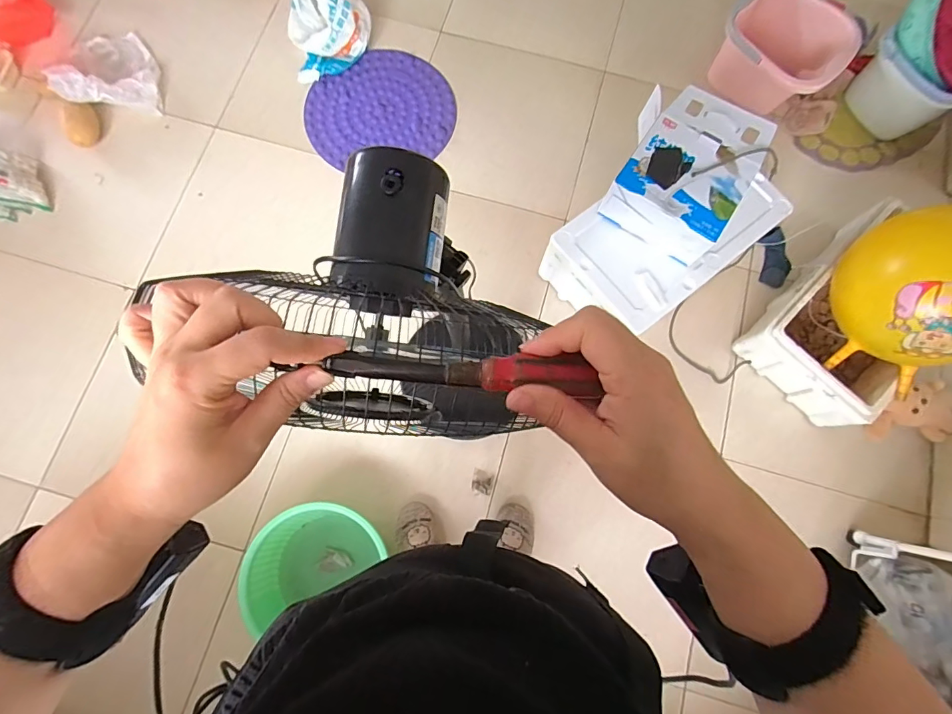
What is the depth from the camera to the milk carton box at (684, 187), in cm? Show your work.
Edge pixels: (647, 126), (791, 210)
Actual size across the line of sight: about 42.3 cm
Size in pixels = sqrt((791 - 647)^2 + (210 - 126)^2) = 167 px
Focal length: about 450 px
Distance from the camera = focal length * actual size / size in pixels = 450 * 42.3 / 167 = 114.0 cm
